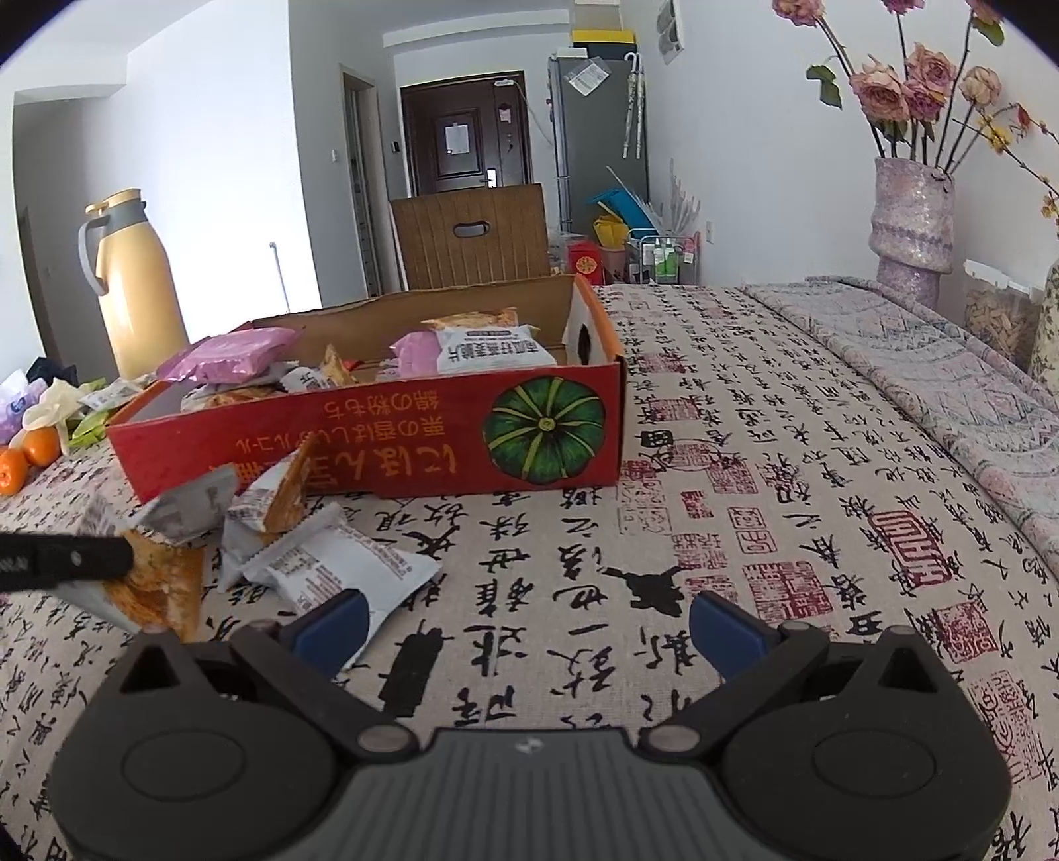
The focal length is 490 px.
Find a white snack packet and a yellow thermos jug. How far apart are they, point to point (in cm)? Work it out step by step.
White snack packet: at (468, 351), depth ≈ 25.6 cm
Yellow thermos jug: at (130, 276), depth ≈ 51.4 cm
Gap across the image ≈ 62.3 cm
Depth gap = 51.4 - 25.6 = 25.8 cm
Distance = √(gap across the image² + depth gap²) = √(62.3² + 25.8²) = 67.4 cm
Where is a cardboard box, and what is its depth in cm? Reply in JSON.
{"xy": [531, 428], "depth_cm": 23.7}
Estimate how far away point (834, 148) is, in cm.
73.2
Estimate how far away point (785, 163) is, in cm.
97.1
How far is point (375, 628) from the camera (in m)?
0.18
